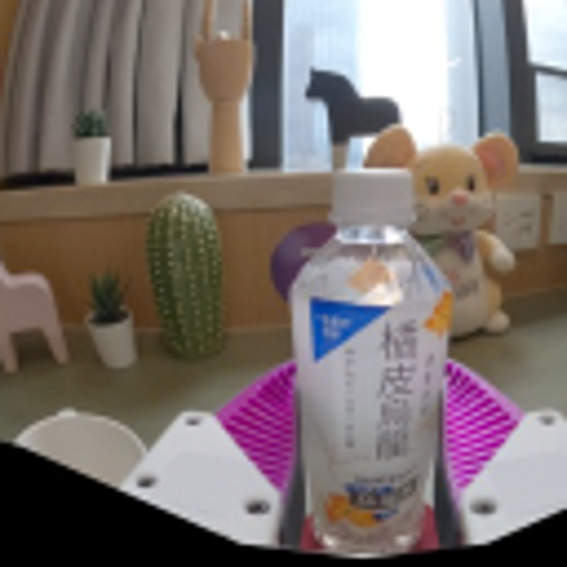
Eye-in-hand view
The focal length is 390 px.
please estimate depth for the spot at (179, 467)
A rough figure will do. roughly 0.09 metres
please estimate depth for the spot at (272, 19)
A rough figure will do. roughly 0.83 metres
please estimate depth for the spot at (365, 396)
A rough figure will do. roughly 0.11 metres
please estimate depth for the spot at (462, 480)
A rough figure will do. roughly 0.08 metres
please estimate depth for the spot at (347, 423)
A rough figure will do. roughly 0.12 metres
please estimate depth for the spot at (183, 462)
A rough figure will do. roughly 0.09 metres
